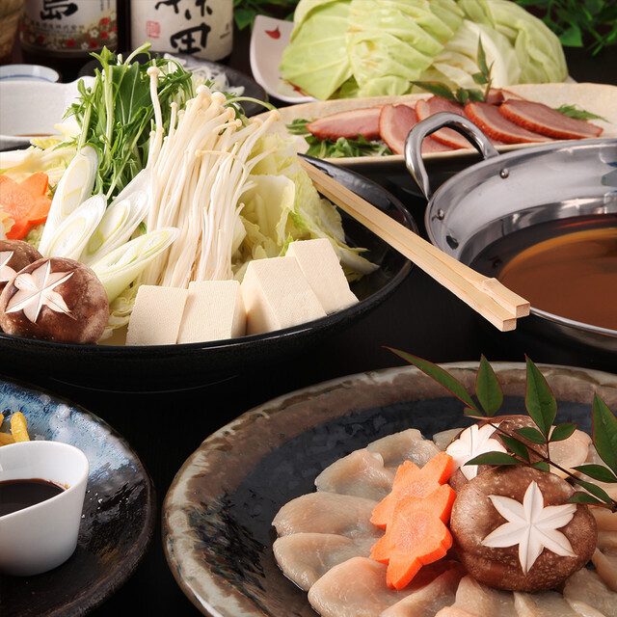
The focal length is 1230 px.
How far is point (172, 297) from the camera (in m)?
0.683
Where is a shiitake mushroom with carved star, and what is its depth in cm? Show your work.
Pixel: (522, 529)
Opposite edges: (452, 510), (595, 547)
Span in pixels = sqrt((595 - 452)**2 + (547 - 510)**2) = 148 px
True span ~ 6.5 cm
Depth = focal length * true span / span in pixels = 1230 * 6.5 / 148 = 54.0 cm
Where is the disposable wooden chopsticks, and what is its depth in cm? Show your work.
Pixel: (427, 255)
Opposite edges: (300, 161), (516, 317)
Span in pixels = sqrt((516 - 300)**2 + (317 - 161)**2) = 266 px
True span ~ 15.1 cm
Depth = focal length * true span / span in pixels = 1230 * 15.1 / 266 = 69.8 cm
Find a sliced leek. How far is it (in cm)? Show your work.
Pixel: (70, 193)
Opposite edges: (40, 252), (93, 147)
Span in pixels = sqrt((93 - 40)**2 + (252 - 147)**2) = 118 px
True span ~ 7.4 cm
Depth = focal length * true span / span in pixels = 1230 * 7.4 / 118 = 77.1 cm
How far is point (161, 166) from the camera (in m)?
0.783
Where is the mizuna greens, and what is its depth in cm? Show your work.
Pixel: (124, 113)
Opposite edges: (95, 190), (147, 43)
Span in pixels = sqrt((147 - 95)**2 + (190 - 43)**2) = 156 px
True span ~ 10.2 cm
Depth = focal length * true span / span in pixels = 1230 * 10.2 / 156 = 80.4 cm
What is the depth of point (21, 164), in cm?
84.3
